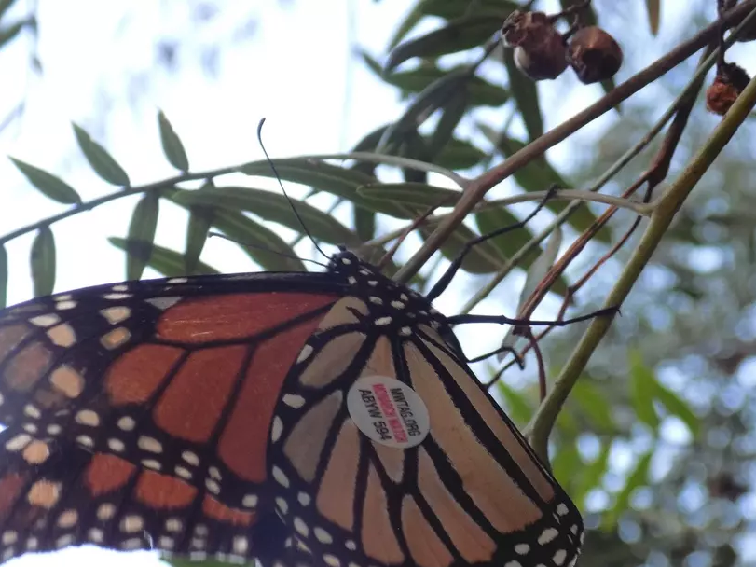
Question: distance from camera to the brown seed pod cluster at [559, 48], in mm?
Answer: Around 145 mm.

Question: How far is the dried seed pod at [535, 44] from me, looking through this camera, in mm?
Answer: Around 145 mm.

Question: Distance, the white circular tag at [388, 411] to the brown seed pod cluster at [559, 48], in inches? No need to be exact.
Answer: Around 2 in.

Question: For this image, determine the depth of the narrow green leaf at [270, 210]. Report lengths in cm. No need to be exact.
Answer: Around 15 cm.

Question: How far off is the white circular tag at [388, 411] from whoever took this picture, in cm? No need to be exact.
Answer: Around 13 cm.

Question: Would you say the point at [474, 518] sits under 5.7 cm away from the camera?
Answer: No.

